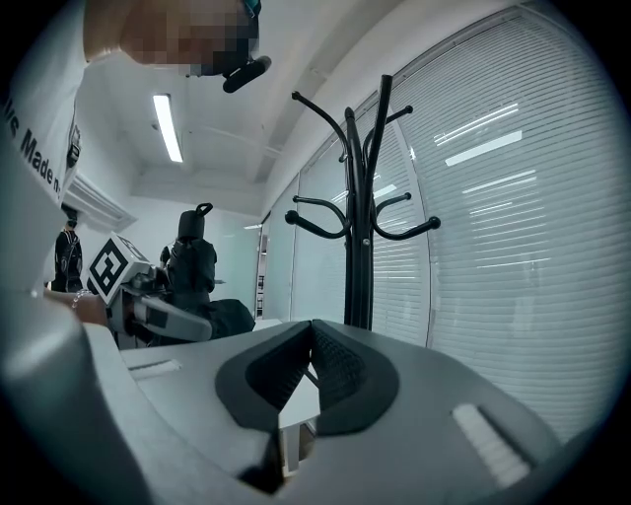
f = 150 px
**Farther one, pixel (227, 197) or pixel (330, 346)?**
pixel (227, 197)

**From the camera, how far is pixel (259, 244)? (Unit: m)**
3.60

**Is there a black coat rack in view? Yes or no?**
yes

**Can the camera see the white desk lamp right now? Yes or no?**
no

